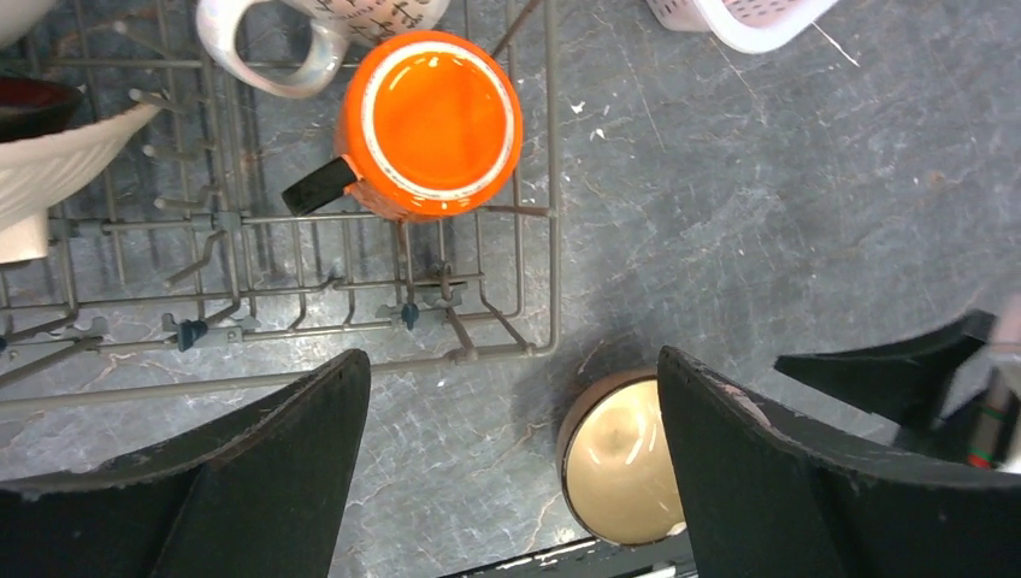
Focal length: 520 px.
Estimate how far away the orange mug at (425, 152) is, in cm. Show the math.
Actual size: about 7.7 cm
Endpoints: (343, 104), (495, 194)
Apparent size = sqrt((495 - 343)^2 + (194 - 104)^2) = 177 px
Depth = focal length * actual size / apparent size = 520 * 7.7 / 177 = 22.6 cm
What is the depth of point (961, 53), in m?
0.460
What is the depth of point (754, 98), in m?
0.417
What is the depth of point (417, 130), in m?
0.232
